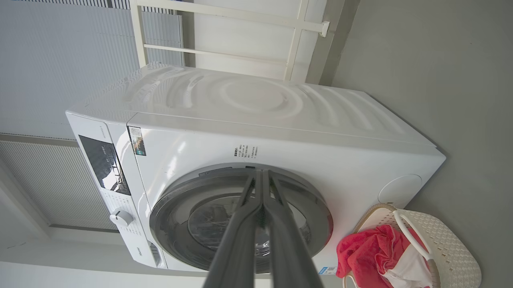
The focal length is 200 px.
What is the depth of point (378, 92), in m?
0.73
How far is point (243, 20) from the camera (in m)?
1.10
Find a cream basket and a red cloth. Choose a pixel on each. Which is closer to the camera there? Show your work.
Cream basket: pixel (455, 269), depth ≈ 33.9 cm
Red cloth: pixel (371, 249), depth ≈ 50.5 cm
Compare the depths: 33.9 < 50.5
Answer: cream basket
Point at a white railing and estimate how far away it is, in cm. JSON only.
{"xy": [301, 25], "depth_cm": 109.6}
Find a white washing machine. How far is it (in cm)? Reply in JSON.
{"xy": [184, 126], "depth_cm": 40.2}
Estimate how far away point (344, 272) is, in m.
0.59
